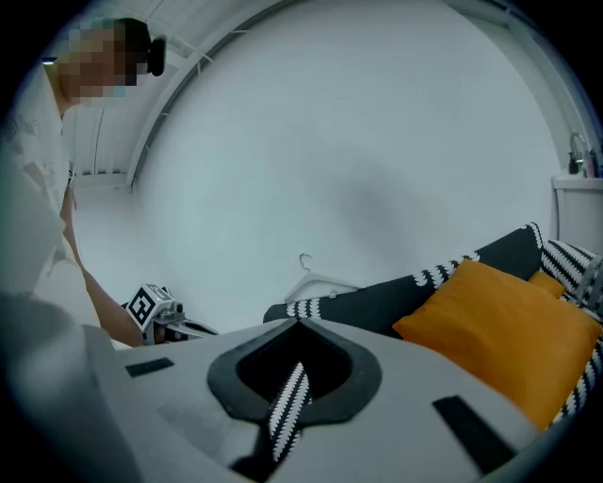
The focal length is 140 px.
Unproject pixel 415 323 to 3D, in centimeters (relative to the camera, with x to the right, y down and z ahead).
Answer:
(31.3, 22.0, 30.3)

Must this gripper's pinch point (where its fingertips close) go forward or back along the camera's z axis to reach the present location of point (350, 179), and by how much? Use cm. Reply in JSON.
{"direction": "forward", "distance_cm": 37.1}

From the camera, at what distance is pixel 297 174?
0.530 m

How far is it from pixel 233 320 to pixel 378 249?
93.4 cm

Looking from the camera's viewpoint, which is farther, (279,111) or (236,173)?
(236,173)

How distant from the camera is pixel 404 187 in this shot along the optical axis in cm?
42.0

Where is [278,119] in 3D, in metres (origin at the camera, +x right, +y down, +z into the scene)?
(-0.106, -0.537, 0.495)

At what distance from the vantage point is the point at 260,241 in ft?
2.109

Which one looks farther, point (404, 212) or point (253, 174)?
point (253, 174)

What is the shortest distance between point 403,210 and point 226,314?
111.5 cm

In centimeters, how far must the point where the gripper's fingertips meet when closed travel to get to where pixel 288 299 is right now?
59.4

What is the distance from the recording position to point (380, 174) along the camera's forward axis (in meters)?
0.438

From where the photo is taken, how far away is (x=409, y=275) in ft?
1.505

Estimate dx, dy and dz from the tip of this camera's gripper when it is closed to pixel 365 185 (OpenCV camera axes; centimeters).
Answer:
(23.0, -26.2, 35.9)

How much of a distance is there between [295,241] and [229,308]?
0.632 metres

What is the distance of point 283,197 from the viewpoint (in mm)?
570

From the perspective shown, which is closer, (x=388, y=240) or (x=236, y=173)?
(x=388, y=240)

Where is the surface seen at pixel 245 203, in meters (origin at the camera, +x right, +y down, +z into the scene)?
(-0.271, -0.190, 0.630)

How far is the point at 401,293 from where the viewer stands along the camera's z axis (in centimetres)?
43.9

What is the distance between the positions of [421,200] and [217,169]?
0.947 meters

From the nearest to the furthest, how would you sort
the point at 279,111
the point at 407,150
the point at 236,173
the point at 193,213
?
the point at 407,150 < the point at 279,111 < the point at 236,173 < the point at 193,213

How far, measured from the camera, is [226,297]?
78.8 centimetres

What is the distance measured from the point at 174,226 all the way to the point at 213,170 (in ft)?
1.959

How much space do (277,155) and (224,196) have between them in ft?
1.137

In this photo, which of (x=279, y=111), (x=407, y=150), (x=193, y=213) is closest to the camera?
(x=407, y=150)

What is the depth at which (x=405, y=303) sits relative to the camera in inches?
16.67

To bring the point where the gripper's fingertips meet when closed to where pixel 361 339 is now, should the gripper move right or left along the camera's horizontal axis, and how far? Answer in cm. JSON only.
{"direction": "right", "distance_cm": 4.2}
